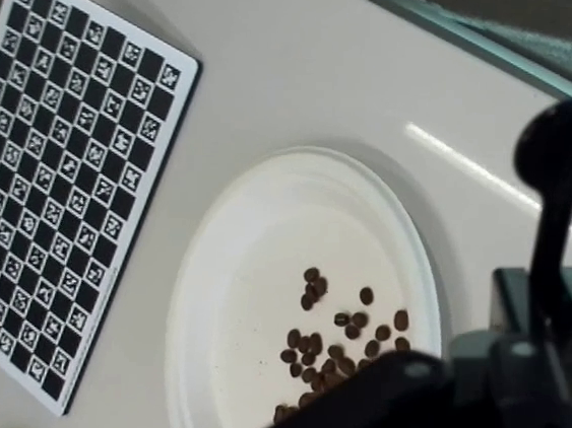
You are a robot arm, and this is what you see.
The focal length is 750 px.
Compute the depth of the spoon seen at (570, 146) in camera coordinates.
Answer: It's roughly 0.130 meters from the lens.
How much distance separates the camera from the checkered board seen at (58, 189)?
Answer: The camera is 0.619 meters from the checkered board seen at (58, 189).
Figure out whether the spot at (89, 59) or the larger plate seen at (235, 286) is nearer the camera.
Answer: That's the larger plate seen at (235, 286).
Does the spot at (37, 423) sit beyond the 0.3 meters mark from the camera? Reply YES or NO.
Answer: YES
